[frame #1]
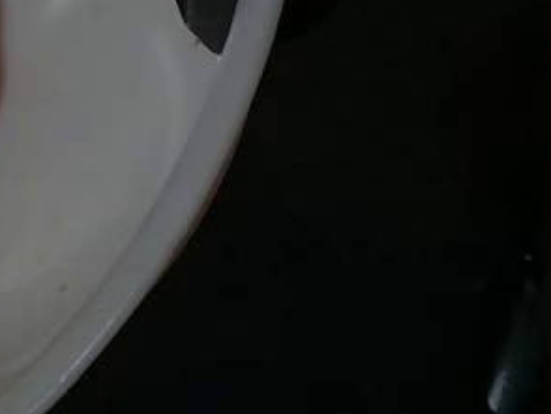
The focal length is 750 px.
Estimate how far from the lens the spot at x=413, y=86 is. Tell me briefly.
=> The camera is 55.0 cm from the spot at x=413, y=86.
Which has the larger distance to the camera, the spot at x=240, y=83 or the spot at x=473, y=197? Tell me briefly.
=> The spot at x=473, y=197 is farther.
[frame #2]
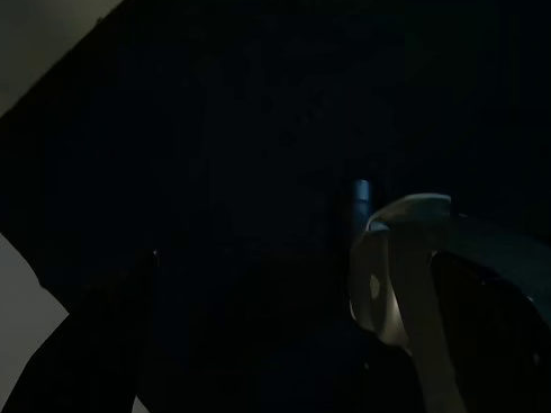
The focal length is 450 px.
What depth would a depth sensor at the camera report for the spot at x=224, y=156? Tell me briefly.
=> Somewhere near 64.7 cm.
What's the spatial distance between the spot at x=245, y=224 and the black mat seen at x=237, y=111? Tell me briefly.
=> I get 16.3 cm.
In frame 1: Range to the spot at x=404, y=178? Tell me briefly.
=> About 54.1 cm.
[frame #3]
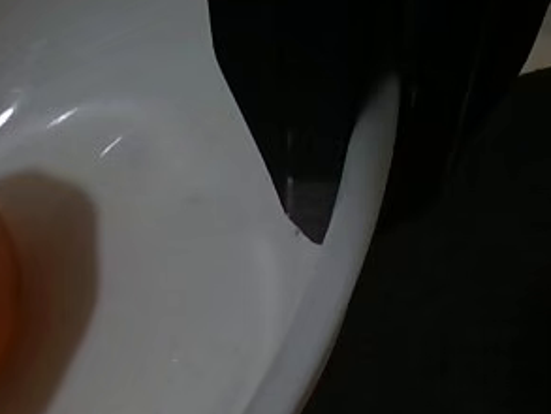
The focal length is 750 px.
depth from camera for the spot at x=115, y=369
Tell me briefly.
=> Around 14.4 cm.
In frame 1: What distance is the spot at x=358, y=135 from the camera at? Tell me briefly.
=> Maybe 55.0 cm.
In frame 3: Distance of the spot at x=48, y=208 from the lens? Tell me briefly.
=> I'd estimate 14.9 cm.
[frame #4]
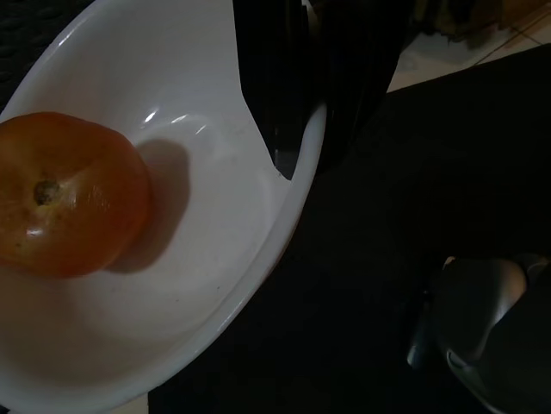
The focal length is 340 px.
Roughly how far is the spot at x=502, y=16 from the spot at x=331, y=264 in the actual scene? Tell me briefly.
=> The distance is about 42.7 cm.
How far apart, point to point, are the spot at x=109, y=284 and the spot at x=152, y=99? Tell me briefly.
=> It's about 8.5 cm.
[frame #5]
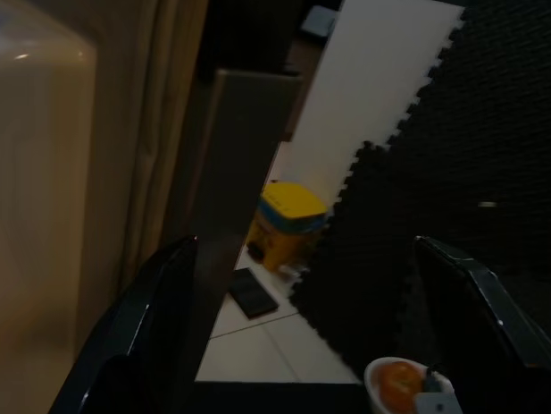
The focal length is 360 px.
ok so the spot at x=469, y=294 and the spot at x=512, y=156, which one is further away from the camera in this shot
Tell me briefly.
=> The spot at x=512, y=156, I'd say.
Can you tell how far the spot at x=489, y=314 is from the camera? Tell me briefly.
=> I'd say 7.2 cm.
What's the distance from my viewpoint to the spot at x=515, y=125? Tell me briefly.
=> I'd say 84.0 cm.
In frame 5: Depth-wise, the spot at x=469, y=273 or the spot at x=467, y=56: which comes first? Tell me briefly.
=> The spot at x=469, y=273 is nearer.
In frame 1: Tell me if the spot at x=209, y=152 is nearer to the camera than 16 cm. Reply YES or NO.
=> YES
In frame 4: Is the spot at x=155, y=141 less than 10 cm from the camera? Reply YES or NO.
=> NO
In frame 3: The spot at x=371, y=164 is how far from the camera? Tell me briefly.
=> Its depth is about 7.5 cm.
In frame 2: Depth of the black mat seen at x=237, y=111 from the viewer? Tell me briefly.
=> Depth: 63.2 cm.
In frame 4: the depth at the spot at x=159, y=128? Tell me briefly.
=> About 15.9 cm from the camera.
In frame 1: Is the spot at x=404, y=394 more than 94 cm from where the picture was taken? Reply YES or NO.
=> NO
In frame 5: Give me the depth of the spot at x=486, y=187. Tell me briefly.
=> About 87.1 cm.
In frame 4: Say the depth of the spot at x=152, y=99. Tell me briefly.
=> It's about 16.0 cm away.
